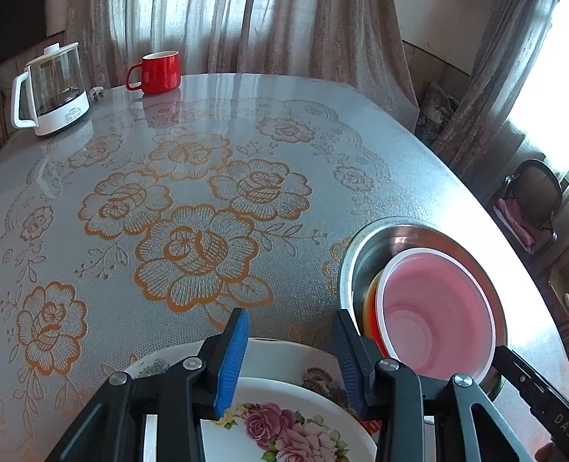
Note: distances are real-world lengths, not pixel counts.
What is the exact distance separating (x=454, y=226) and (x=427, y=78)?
8.266 feet

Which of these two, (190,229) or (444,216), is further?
(444,216)

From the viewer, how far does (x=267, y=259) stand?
22.4 centimetres

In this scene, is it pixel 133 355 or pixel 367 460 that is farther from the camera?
pixel 133 355

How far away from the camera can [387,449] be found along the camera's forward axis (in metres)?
0.039

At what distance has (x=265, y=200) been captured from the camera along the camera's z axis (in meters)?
0.274

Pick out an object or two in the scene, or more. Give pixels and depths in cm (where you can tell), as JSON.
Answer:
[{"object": "steel bowl", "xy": [360, 248], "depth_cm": 18.1}, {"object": "glass kettle", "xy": [52, 88]}, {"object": "red mug", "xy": [160, 72], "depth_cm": 40.8}, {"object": "flowered tablecloth", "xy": [191, 244], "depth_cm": 22.1}]

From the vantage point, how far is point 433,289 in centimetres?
19.0

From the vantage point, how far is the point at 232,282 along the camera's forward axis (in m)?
0.203

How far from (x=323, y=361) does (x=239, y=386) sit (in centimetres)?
5.0

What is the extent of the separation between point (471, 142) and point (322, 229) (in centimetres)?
228.3

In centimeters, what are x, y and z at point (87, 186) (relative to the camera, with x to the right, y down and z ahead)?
(-24.6, -6.1, 24.6)

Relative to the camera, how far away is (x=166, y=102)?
0.417 m

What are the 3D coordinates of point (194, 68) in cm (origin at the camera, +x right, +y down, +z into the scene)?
(-57.0, -103.9, 131.6)

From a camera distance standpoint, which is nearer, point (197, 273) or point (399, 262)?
point (399, 262)

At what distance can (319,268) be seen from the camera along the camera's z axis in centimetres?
22.7

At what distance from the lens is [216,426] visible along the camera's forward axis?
11.4 cm

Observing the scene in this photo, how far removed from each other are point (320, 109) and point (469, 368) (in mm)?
499
